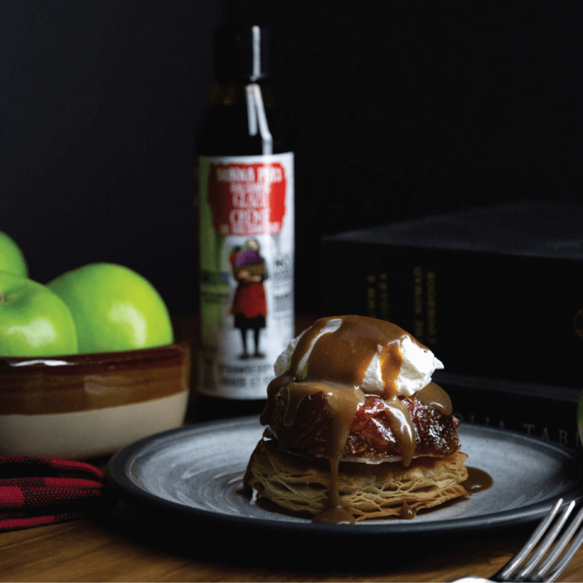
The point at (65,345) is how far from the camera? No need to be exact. ~26 inches
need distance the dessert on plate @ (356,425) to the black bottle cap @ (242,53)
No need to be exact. ~9 inches
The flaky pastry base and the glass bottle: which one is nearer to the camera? the flaky pastry base
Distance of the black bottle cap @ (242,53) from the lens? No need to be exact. ~28 inches
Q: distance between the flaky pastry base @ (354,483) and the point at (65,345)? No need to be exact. ~7 inches
